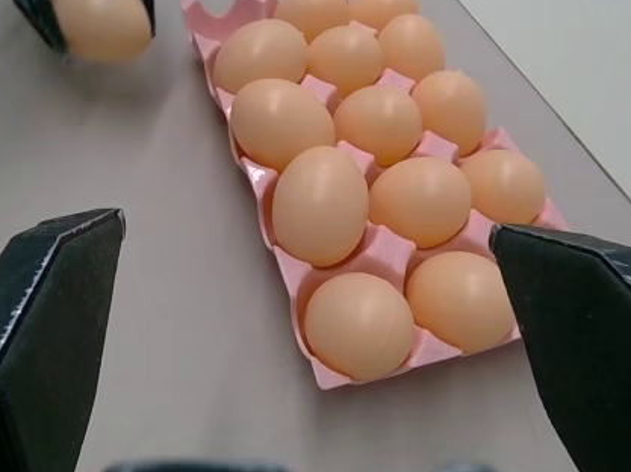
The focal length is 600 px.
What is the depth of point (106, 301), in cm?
9.5
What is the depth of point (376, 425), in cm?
22.6
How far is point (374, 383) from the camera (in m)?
0.238
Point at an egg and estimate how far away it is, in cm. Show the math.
Location: (318, 214)
Edge pixels: (314, 265), (324, 147)
Size in the image = sqrt((324 - 314)**2 + (265 - 147)**2) = 118 px
Real size ~ 4.9 cm
Distance = focal length * real size / size in the image = 600 * 4.9 / 118 = 24.9 cm
